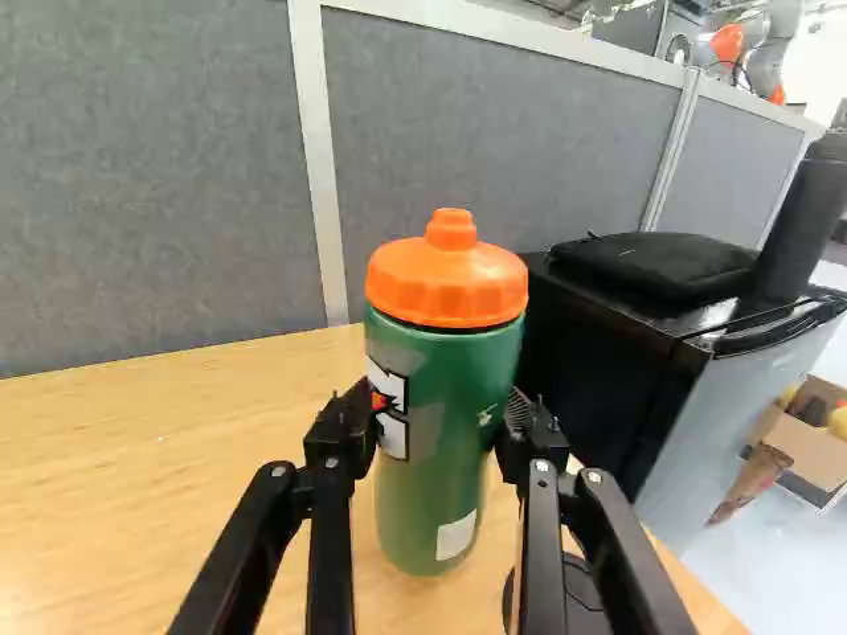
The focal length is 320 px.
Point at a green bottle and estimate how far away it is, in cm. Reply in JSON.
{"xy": [430, 496], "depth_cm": 15.4}
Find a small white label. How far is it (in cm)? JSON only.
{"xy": [458, 536], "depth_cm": 17.9}
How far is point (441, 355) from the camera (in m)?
0.112
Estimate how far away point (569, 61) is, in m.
0.578
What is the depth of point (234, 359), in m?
0.471
